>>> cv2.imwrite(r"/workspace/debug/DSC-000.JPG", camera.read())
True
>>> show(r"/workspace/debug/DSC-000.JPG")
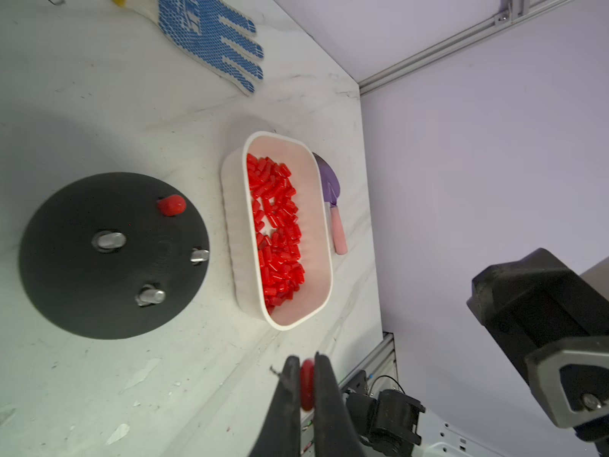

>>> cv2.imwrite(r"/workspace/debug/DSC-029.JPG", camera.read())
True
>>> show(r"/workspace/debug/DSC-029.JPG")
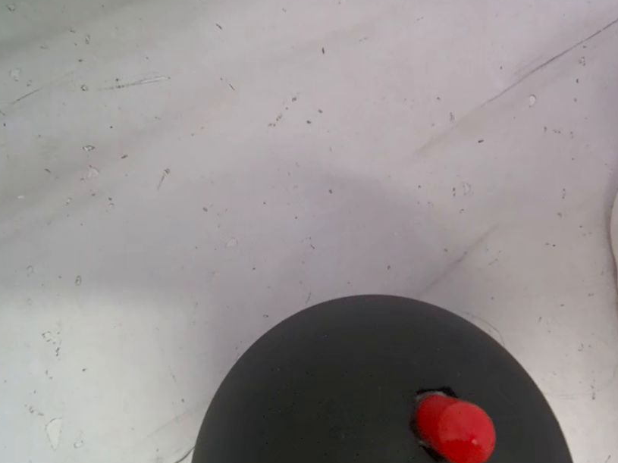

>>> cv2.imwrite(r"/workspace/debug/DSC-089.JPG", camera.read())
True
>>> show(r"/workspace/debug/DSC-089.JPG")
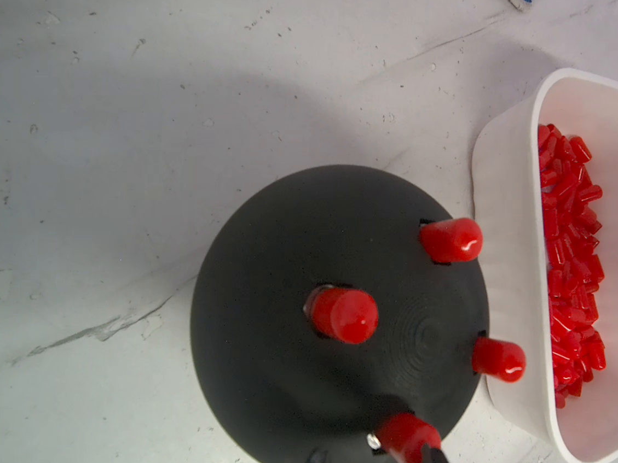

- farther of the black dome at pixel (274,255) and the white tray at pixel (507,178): white tray
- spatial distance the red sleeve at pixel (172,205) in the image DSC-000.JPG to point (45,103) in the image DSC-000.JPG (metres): 0.17
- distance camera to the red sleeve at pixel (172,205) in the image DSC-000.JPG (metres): 0.17
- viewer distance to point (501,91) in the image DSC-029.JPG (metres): 0.26
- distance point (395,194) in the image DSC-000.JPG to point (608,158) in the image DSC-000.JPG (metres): 0.43
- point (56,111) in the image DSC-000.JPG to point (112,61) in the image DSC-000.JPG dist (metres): 0.08
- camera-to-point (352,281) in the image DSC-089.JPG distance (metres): 0.10
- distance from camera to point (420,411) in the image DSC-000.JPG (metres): 0.44
